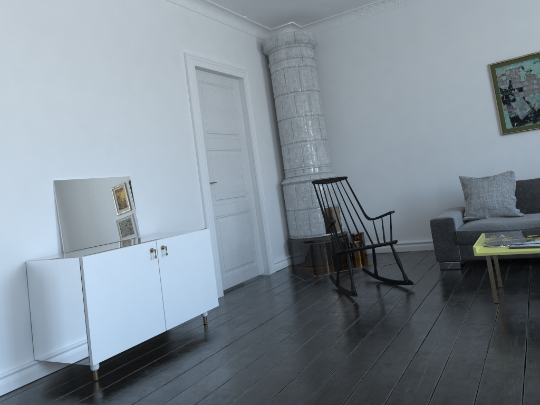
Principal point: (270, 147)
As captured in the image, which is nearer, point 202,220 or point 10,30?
point 10,30

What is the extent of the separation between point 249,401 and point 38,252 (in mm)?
1744

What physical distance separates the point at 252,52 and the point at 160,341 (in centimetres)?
374

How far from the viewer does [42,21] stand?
11.1ft

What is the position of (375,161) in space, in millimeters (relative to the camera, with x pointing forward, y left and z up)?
(5887, -1334, -177)

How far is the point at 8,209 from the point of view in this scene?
2.94 m

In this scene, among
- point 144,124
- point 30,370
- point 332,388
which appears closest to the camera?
point 332,388

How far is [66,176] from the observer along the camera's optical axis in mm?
3334

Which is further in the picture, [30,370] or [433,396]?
[30,370]

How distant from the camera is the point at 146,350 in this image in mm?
3169

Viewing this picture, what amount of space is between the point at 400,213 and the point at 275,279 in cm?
180

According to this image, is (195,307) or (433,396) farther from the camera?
(195,307)

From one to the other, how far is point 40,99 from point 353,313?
2.70 m

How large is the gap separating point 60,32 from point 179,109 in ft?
4.38

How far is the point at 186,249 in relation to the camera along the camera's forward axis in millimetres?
3461

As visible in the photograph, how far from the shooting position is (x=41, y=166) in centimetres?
318

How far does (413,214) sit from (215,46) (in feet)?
10.1

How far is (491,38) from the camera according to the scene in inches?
206

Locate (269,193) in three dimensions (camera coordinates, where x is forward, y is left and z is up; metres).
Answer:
(5.73, 0.01, -0.58)

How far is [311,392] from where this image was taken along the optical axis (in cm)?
219

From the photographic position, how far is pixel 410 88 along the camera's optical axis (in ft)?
18.6

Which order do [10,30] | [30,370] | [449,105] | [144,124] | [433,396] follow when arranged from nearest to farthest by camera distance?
[433,396], [30,370], [10,30], [144,124], [449,105]

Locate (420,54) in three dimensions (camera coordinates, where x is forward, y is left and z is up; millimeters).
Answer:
(5624, -1817, 1121)
